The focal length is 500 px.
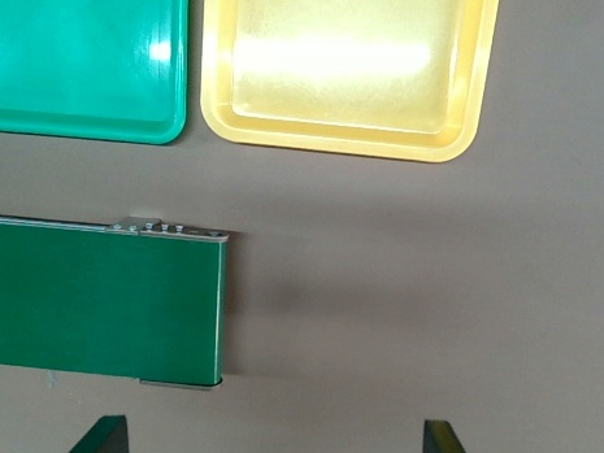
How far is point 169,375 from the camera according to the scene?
50.5 cm

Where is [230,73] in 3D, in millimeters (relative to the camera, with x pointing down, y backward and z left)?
(-152, -507, 71)

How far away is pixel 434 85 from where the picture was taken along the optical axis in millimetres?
498

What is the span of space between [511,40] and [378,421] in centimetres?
43.2

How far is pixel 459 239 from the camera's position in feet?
1.73

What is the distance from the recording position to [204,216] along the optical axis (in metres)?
0.54

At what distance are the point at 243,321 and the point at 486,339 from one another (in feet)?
0.89

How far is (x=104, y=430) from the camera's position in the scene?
0.14 metres

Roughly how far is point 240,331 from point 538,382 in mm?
342

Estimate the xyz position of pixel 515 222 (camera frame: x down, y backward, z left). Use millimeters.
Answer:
(-4, -519, -223)

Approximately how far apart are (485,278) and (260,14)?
1.163 ft

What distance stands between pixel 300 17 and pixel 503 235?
0.30 meters

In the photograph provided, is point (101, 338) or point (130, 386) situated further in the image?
point (130, 386)

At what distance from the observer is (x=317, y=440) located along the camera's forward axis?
587mm

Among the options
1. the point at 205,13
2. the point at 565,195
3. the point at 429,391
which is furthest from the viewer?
the point at 429,391

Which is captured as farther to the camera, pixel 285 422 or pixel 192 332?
pixel 285 422

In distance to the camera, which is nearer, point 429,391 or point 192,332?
point 192,332

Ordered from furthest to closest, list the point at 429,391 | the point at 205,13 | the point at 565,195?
the point at 429,391 > the point at 565,195 > the point at 205,13

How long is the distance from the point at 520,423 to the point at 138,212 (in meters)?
0.49

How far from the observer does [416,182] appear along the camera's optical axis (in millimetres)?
518

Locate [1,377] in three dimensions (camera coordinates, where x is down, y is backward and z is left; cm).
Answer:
(18.0, -59.7, 35.9)

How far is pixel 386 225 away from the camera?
529 millimetres

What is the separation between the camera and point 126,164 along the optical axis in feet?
1.75
